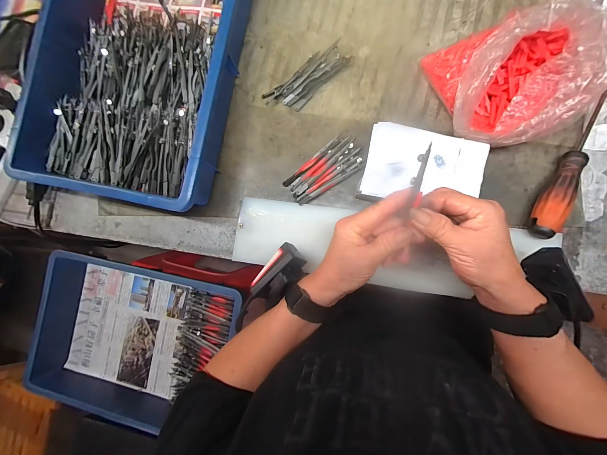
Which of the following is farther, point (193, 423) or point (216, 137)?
point (216, 137)

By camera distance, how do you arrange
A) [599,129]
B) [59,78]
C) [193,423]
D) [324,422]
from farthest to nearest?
[59,78]
[599,129]
[193,423]
[324,422]

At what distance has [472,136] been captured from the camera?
0.313 metres

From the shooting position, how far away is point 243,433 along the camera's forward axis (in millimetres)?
214

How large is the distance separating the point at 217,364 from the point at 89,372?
0.510 metres

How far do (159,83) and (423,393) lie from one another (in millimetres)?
494

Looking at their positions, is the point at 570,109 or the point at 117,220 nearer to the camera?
the point at 570,109

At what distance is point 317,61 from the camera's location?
1.245 ft

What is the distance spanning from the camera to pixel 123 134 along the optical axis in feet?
1.214

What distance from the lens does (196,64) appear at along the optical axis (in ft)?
1.242

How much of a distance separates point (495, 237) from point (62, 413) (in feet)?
3.756

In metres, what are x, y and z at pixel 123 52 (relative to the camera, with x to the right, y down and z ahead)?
(-0.250, -0.243, 0.371)

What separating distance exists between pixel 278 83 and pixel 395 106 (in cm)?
17.5

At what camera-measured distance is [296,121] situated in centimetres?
38.9

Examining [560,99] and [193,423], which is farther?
[560,99]

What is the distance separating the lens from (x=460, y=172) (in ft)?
1.005

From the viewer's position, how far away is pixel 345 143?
1.169ft

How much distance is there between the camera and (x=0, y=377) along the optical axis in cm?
79.9

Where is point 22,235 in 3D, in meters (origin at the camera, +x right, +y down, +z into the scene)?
(-0.709, 0.020, 0.673)

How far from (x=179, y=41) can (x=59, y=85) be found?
181 mm

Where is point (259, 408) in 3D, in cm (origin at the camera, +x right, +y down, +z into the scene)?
(-3.9, 16.0, 23.4)

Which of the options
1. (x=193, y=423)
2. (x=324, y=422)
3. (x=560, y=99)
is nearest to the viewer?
(x=324, y=422)

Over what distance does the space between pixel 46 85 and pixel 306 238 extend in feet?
1.360
